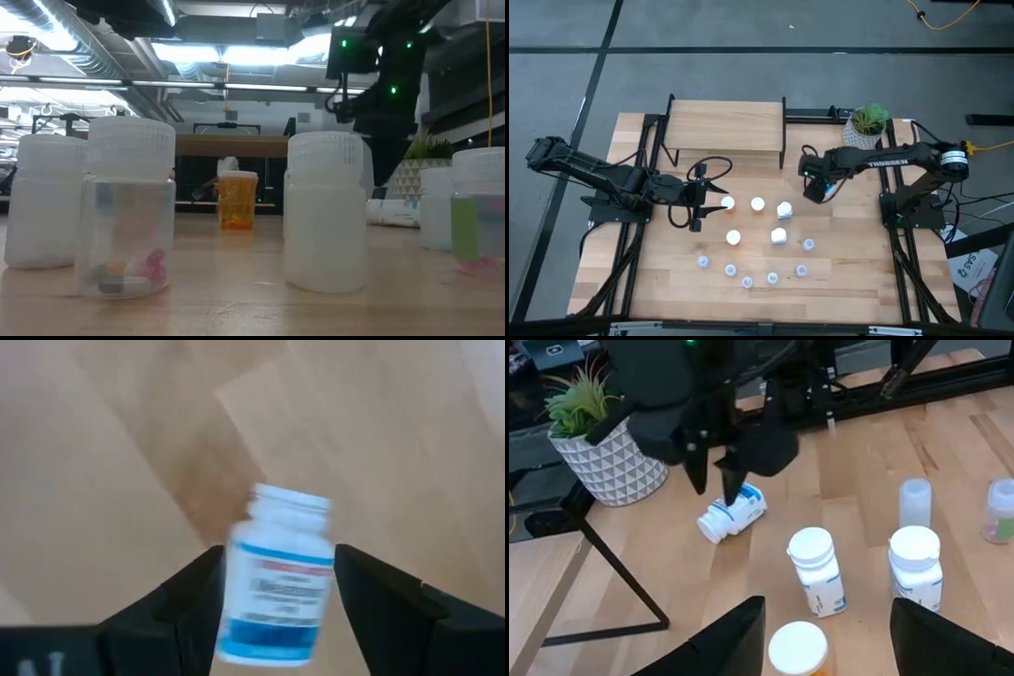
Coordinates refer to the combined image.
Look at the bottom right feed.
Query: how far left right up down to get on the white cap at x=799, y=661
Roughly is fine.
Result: 1 cm left, 12 cm down
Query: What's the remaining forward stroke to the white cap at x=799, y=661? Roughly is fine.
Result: 14 cm
